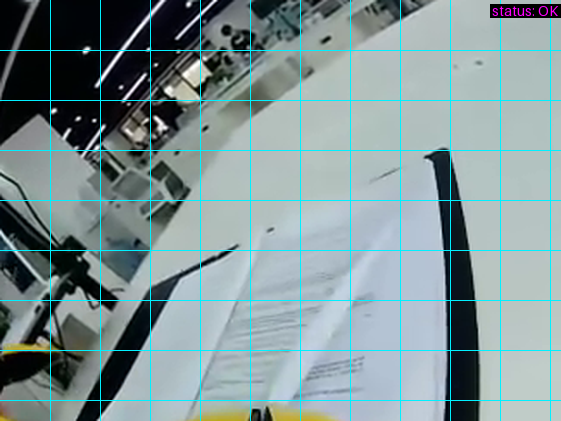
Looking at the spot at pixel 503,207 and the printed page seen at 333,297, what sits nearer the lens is the spot at pixel 503,207.
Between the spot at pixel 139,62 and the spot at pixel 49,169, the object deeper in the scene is the spot at pixel 139,62.
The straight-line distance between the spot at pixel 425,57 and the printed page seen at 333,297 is forty-four centimetres.
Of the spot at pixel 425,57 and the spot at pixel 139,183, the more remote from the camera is the spot at pixel 139,183.
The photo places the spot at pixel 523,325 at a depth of fourteen centimetres.
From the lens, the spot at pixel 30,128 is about four hundred seven centimetres away.
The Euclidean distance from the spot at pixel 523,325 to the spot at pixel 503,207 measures nine centimetres.
